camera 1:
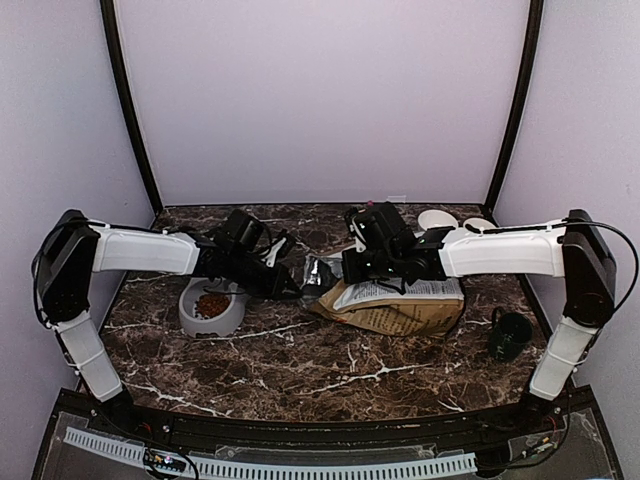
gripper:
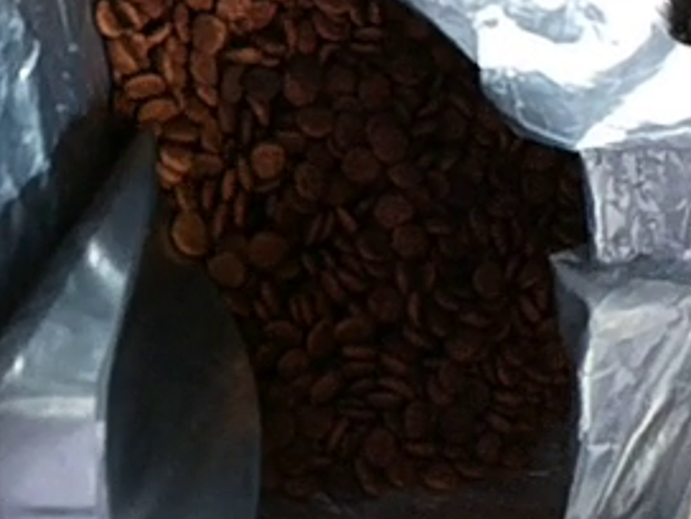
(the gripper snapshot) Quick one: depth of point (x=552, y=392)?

About 19.3 centimetres.

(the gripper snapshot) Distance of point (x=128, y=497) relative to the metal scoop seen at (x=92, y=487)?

About 0.6 centimetres.

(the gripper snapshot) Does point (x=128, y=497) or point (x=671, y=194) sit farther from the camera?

Point (x=671, y=194).

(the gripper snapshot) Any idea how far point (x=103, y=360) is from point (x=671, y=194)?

About 9.5 centimetres.

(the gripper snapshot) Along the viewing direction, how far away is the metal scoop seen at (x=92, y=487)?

About 8.8 centimetres.

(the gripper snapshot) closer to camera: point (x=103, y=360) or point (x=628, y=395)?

Point (x=103, y=360).

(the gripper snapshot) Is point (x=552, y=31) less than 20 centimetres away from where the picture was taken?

Yes.

